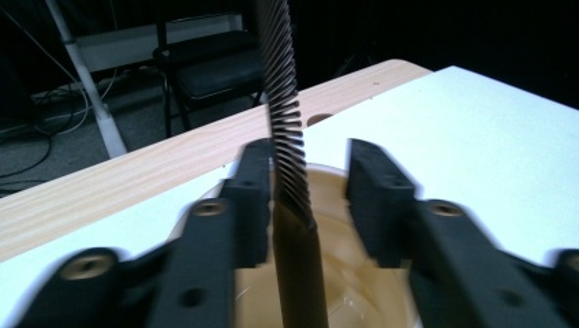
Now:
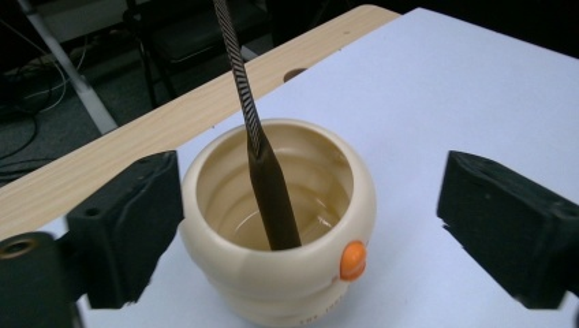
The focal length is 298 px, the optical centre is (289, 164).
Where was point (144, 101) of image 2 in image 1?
[159, 135]
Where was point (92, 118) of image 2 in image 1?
[105, 145]
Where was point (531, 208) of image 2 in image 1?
on the gripper
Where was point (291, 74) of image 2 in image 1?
[316, 119]
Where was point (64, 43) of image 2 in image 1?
[94, 72]
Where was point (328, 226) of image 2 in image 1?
[356, 309]
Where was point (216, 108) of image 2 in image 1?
[230, 146]
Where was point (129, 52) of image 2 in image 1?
[153, 87]
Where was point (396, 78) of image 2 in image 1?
[433, 133]
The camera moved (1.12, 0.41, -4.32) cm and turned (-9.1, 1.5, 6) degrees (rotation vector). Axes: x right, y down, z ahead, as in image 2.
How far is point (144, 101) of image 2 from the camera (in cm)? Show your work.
Same point in image 1: (159, 135)
Lens distortion: small
With the camera's turn undone = (159, 135) rotated by (9.1, -1.5, -6) degrees = (141, 100)
Parallax in x = 141 - 144 = -3 px, too small to triangulate
Estimated depth ≈ 139.1 cm
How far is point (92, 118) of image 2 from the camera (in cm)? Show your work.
Same point in image 1: (105, 145)
Lens distortion: small
With the camera's turn undone = (105, 145) rotated by (9.1, -1.5, -6) degrees = (87, 117)
Parallax in x = 87 - 92 = -5 px, too small to triangulate
Estimated depth ≈ 129.8 cm
